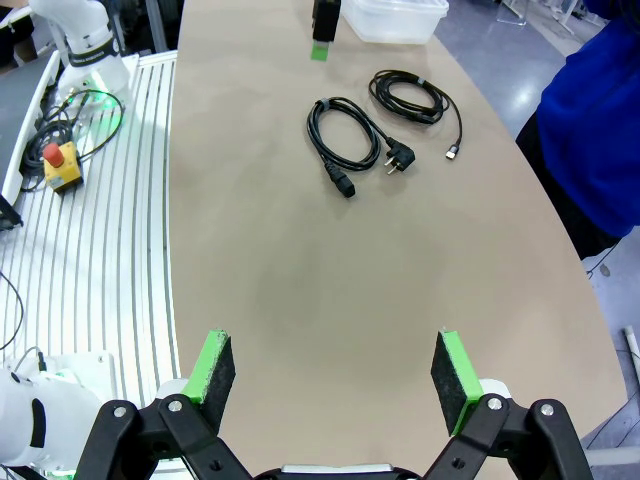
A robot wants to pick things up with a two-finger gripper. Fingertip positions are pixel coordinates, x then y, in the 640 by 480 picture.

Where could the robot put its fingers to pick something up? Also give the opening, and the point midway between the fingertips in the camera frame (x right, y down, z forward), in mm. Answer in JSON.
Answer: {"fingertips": [[323, 191], [344, 166]], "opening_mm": 56, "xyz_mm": [18, -98, 493]}

